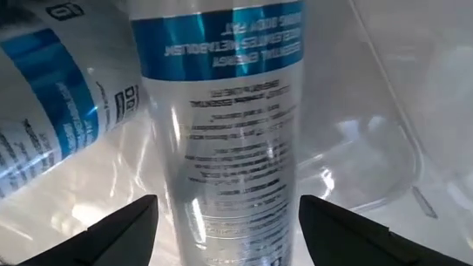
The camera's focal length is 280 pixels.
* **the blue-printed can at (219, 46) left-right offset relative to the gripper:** 0.7 cm left
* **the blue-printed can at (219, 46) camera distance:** 7.6 cm
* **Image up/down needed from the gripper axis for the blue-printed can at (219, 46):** Up
